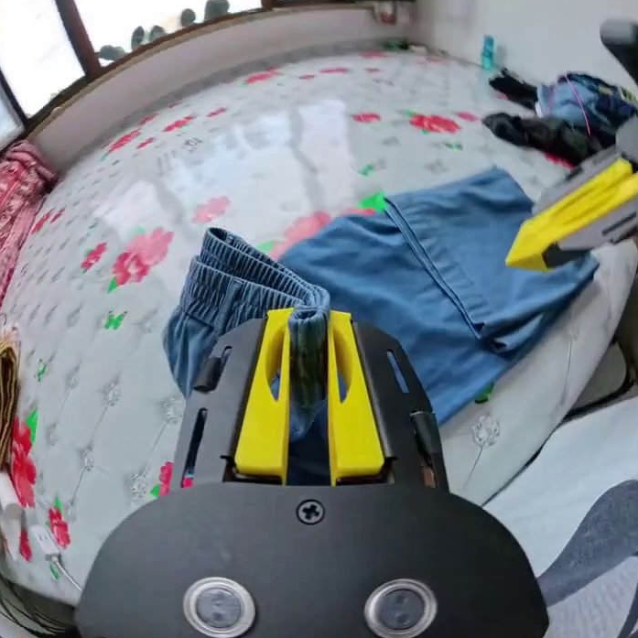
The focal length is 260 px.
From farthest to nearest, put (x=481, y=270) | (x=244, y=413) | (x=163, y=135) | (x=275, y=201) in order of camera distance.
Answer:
(x=163, y=135) → (x=275, y=201) → (x=481, y=270) → (x=244, y=413)

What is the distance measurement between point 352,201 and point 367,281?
0.195 meters

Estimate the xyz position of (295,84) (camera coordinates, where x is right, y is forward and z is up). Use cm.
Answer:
(-10.6, 87.3, 106.1)

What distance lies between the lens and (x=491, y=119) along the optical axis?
54.5 centimetres

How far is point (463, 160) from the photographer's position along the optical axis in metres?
0.467

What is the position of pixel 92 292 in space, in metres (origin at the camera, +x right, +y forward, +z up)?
(-0.519, 0.452, 0.058)

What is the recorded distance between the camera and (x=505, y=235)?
1.113 feet

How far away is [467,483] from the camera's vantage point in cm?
22.2

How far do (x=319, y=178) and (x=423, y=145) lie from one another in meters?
0.287

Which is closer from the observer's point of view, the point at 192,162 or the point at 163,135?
the point at 192,162

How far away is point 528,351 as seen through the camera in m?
0.268

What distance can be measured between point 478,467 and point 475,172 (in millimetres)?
550

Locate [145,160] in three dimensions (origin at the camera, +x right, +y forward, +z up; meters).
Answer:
(-0.647, 0.720, 0.588)

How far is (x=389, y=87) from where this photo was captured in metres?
0.752

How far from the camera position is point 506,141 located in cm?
50.8

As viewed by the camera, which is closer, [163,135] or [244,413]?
[244,413]

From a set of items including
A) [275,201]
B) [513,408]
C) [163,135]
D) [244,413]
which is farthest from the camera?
[163,135]

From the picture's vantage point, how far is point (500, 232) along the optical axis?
0.342 m

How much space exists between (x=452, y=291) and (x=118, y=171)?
3.990ft

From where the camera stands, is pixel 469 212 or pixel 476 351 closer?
pixel 476 351

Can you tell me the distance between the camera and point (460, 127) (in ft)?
1.816

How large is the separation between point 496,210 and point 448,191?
3.52 inches

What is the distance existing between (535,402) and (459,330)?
0.141m
